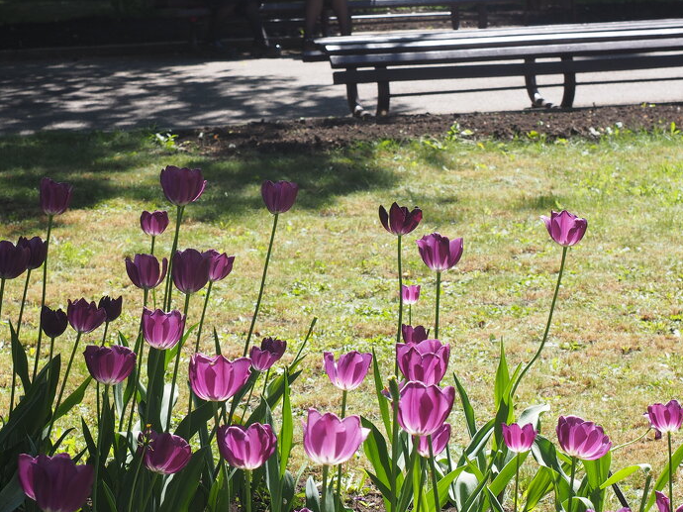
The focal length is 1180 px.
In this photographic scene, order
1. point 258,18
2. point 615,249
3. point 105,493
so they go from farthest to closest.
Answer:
point 258,18
point 615,249
point 105,493

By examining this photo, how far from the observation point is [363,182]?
6.91 meters

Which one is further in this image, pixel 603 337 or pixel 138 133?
pixel 138 133

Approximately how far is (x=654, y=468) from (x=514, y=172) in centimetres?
390

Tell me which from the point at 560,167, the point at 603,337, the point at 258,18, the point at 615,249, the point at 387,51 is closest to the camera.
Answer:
the point at 603,337

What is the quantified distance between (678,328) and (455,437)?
1388 millimetres

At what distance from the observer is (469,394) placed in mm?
3901

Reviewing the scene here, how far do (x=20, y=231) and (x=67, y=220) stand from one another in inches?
15.6

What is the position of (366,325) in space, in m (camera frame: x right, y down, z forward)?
(0.10, 0.27, 4.62)

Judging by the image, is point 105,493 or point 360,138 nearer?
point 105,493

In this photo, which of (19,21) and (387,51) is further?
(19,21)

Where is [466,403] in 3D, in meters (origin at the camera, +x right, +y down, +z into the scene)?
(0.27, 0.32, 2.57)

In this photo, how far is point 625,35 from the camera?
31.6 ft

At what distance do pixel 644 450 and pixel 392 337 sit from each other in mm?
1212

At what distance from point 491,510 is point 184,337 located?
711 mm

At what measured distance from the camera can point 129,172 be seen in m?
7.08

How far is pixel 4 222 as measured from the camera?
19.4ft

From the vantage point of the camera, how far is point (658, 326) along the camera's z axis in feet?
15.1

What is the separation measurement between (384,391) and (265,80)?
8975mm

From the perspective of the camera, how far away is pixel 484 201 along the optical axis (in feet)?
21.1

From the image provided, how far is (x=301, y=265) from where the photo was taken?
5.35 metres

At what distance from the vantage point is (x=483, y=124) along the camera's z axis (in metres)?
8.47

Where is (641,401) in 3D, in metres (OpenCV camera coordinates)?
(0.97, 0.47, 3.88)
